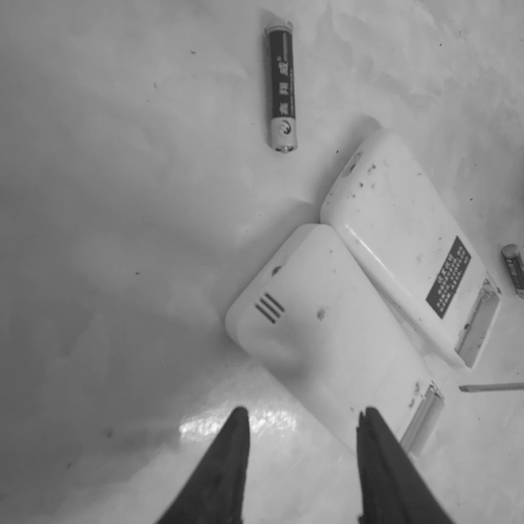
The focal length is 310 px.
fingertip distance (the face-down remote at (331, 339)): 31 mm
